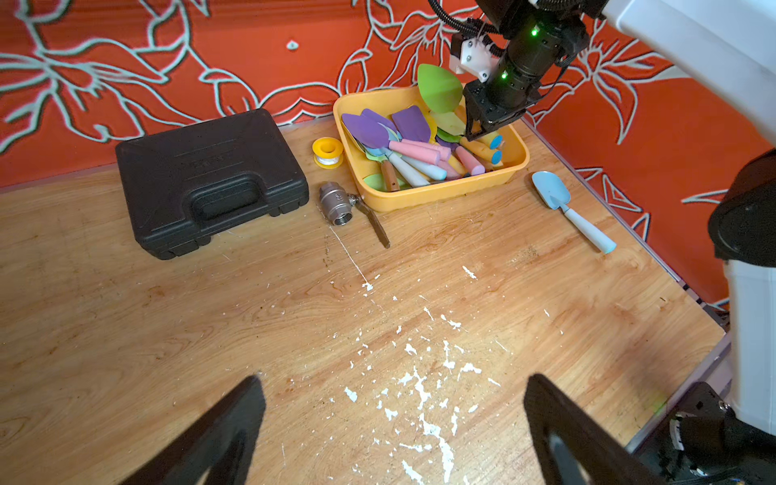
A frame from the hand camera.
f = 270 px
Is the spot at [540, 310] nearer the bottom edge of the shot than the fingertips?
no
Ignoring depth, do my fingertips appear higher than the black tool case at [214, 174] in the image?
no
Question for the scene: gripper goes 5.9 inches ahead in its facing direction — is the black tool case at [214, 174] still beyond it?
yes
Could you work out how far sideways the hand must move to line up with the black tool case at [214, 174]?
left by 10.6 inches
